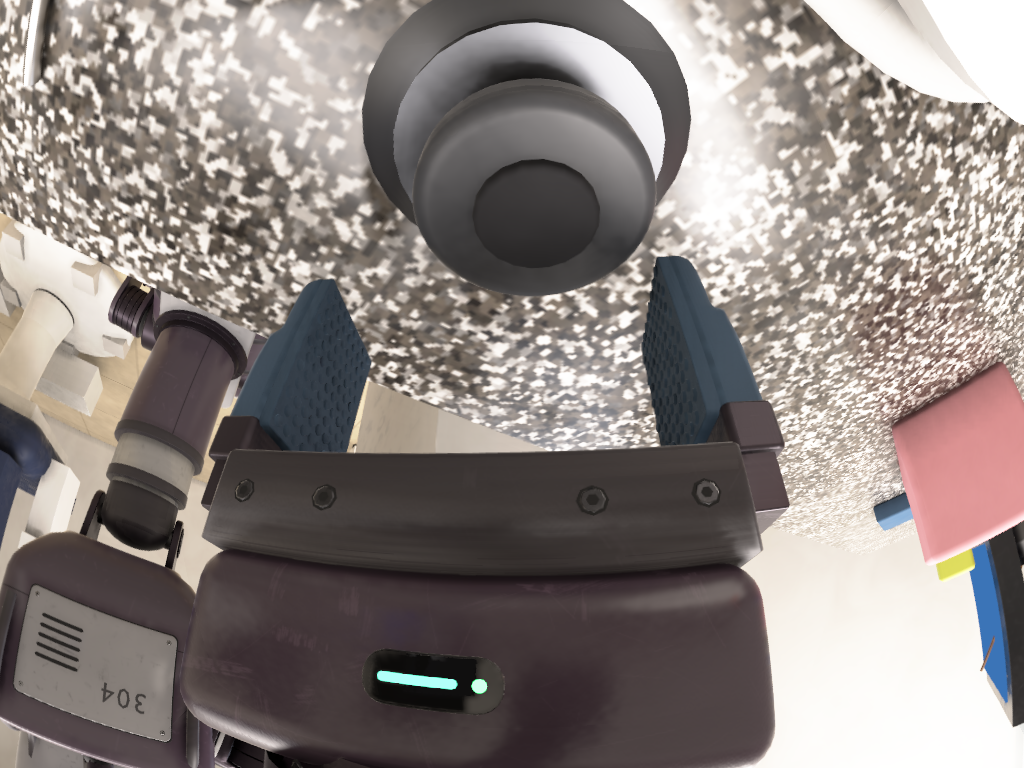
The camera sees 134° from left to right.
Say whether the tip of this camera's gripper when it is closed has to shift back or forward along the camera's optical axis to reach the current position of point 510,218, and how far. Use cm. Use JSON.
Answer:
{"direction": "back", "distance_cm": 4.3}

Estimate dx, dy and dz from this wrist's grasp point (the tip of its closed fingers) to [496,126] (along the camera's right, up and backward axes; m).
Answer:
(0.002, 0.028, 0.055)

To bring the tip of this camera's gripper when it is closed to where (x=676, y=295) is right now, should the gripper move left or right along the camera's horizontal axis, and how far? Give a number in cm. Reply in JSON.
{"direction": "right", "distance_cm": 4.5}

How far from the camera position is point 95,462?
2315mm

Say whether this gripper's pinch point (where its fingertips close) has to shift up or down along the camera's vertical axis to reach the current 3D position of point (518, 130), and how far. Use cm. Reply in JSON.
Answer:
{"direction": "up", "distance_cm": 2.7}

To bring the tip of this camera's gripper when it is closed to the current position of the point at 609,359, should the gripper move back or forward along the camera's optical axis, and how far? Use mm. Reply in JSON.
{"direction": "forward", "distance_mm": 79}

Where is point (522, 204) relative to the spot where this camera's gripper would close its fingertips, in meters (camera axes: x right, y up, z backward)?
(0.007, 0.015, 0.045)

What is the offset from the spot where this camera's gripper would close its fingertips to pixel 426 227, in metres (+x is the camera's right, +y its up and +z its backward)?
(-0.014, 0.014, 0.035)

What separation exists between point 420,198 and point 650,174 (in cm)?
5.0

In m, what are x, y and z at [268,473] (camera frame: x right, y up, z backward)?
(-0.044, -0.016, -0.070)

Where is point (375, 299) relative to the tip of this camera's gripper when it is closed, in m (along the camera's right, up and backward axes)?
(-0.052, 0.014, -0.044)

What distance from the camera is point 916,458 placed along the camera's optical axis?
248 millimetres

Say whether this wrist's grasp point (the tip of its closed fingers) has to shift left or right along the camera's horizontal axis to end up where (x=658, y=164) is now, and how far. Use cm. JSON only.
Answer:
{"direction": "right", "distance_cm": 4.7}

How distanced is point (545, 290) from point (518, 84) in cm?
5.2

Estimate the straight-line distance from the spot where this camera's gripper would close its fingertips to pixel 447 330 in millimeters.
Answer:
65

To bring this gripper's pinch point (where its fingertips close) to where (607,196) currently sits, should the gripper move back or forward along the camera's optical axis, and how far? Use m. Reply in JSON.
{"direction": "back", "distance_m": 0.042}

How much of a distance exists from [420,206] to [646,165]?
50mm

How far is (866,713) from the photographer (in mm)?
1146

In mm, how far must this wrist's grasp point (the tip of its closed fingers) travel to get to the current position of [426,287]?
52

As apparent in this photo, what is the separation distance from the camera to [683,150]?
0.118 meters
